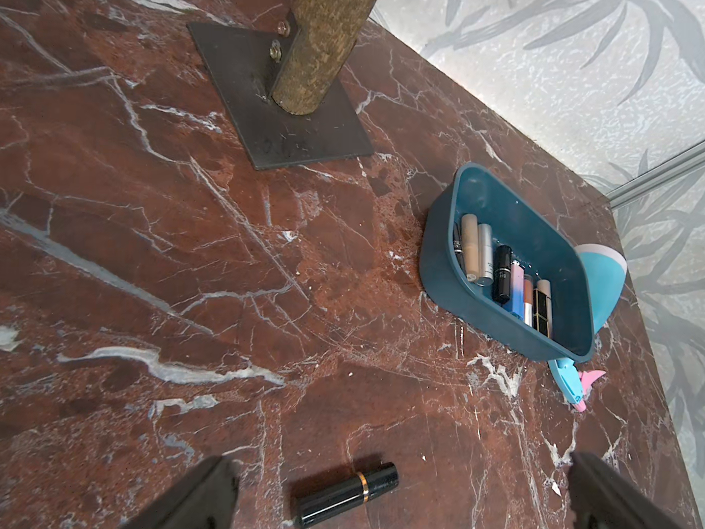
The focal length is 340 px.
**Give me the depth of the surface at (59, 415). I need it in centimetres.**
Approx. 20.5 centimetres.

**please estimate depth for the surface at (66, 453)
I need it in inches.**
Approx. 7.9 inches.

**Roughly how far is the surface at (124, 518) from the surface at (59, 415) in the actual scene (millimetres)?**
Approx. 63 millimetres.

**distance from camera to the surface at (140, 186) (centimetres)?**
Approx. 26.9 centimetres.

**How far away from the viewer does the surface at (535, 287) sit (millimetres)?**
Approx. 458 millimetres.

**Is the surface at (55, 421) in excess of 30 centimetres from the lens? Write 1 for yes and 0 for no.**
0

